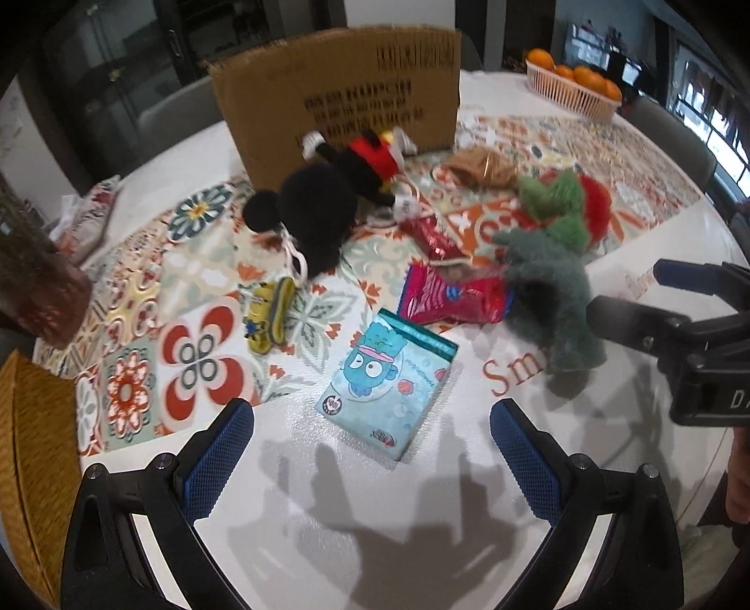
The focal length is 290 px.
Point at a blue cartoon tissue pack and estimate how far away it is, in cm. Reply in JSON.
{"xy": [384, 386], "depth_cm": 14.7}
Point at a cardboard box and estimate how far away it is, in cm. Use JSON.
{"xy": [337, 83], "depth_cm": 18.3}
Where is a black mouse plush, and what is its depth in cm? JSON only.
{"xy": [313, 204], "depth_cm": 19.3}
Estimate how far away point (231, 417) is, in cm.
9.2
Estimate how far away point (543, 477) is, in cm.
6.5
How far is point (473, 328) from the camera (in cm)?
18.9
